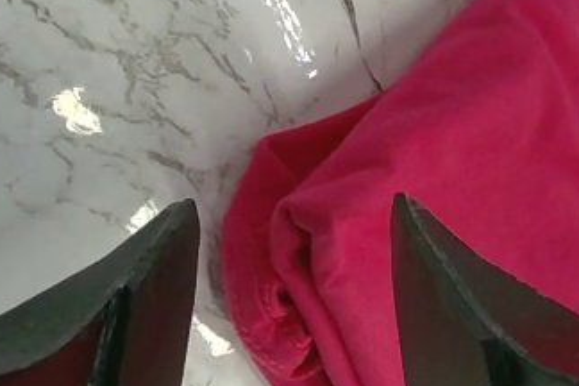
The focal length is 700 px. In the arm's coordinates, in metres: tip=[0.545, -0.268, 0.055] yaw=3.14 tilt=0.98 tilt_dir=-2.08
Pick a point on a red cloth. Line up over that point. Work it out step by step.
Red cloth: pixel (551, 127)
Going straight down, the gripper lands at: (204, 191)
Error right in the picture ≈ 0.105 m
Error up in the picture ≈ 0.012 m
Picture right, in the arm's axes = (cos(yaw), sin(yaw)) = (cos(3.14), sin(3.14)) = (-1.000, 0.002)
Picture up, in the arm's axes = (-sin(yaw), cos(yaw)) = (-0.002, -1.000)
Move = error right × picture right + error up × picture up = 0.105 × (-1.000, 0.002) + 0.012 × (-0.002, -1.000) = (-0.105, -0.012) m
Target = tip + move = (0.545, -0.268) + (-0.105, -0.012) = (0.440, -0.280) m
Length of the move = √((-0.105)² + (-0.012)²) = 0.106 m
Already lined up (within 0.02 m)? 0.106 ≥ 0.02, so no
